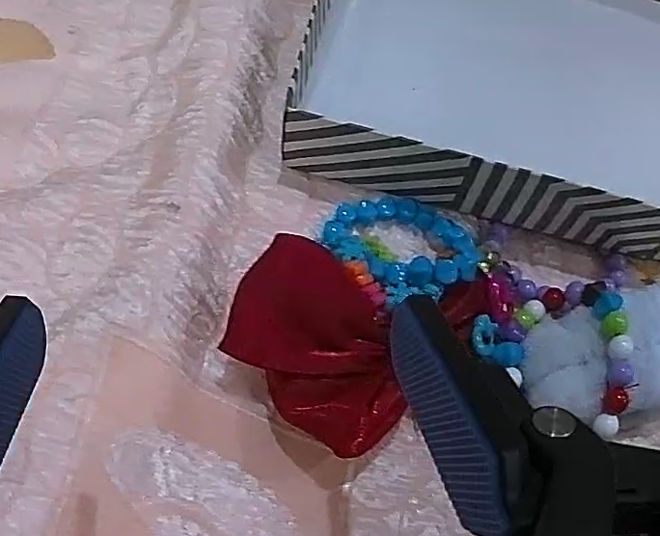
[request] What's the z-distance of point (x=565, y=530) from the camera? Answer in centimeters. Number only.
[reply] 6
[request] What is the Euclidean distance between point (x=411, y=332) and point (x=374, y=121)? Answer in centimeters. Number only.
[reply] 19
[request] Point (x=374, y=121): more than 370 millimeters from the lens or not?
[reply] no
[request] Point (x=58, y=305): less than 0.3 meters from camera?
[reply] yes
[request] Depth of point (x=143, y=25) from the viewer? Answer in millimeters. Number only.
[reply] 313
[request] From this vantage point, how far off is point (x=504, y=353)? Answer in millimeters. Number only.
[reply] 207
